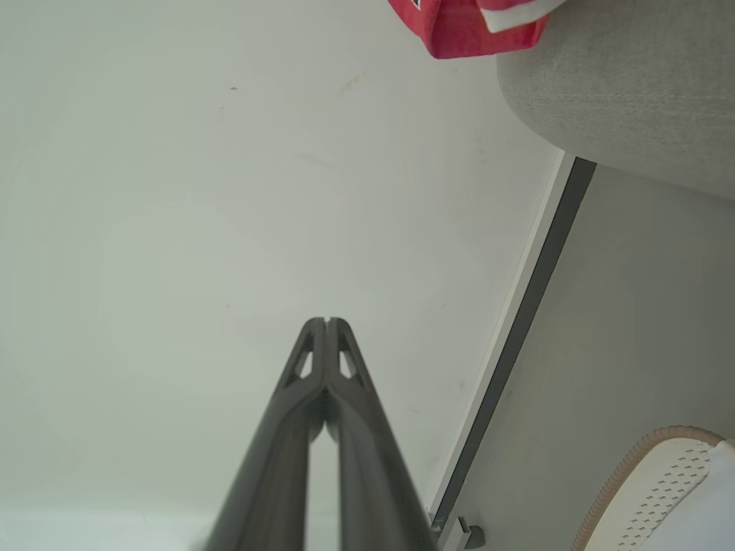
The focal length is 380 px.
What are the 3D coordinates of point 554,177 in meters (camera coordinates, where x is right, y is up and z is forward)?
(0.305, 0.160, 0.657)

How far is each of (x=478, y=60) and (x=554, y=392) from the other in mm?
578

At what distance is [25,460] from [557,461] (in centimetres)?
115.0

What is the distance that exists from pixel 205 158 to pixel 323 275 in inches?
10.54

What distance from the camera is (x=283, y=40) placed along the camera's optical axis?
51.7 centimetres

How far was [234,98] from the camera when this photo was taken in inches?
21.06

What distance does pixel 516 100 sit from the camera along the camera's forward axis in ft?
1.146

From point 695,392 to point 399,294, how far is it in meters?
0.435

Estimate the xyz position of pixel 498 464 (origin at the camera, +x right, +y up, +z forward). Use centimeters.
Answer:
(29.7, -43.3, 85.2)

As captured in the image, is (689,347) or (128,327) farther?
(128,327)

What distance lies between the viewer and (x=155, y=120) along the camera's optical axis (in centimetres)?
52.9

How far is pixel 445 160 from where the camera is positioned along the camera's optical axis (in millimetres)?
622

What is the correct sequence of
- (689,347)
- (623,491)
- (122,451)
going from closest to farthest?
(623,491), (689,347), (122,451)

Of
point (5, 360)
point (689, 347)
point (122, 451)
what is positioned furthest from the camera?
point (122, 451)

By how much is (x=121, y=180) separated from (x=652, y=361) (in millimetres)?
818

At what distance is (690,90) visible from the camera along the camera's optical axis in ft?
0.617

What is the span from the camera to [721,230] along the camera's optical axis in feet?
1.556

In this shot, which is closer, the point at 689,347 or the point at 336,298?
the point at 689,347

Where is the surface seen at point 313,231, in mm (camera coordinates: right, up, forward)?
(-93, 74, 637)

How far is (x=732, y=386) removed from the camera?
1.441 feet

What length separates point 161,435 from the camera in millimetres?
780

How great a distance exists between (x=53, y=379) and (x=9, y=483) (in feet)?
1.316

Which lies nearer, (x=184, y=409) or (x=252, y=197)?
(x=252, y=197)
